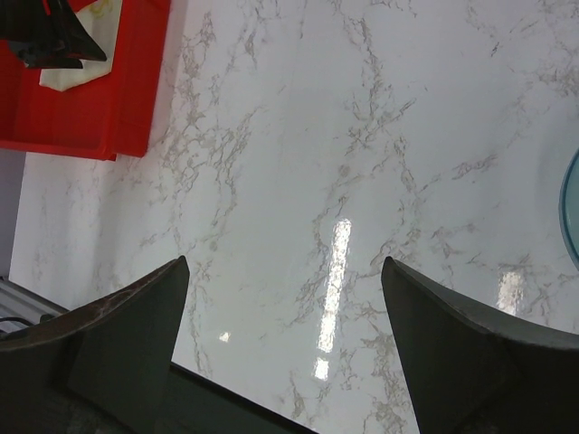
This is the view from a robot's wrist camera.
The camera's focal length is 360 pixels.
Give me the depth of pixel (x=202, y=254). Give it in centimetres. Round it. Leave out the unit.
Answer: 46
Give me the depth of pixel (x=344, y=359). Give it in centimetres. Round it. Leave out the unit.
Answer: 37
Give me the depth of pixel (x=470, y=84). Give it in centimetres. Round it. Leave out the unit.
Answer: 32
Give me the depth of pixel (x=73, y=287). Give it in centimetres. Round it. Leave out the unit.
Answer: 59
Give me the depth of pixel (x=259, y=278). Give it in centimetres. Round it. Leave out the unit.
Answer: 42
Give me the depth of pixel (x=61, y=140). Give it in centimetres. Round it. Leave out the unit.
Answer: 63
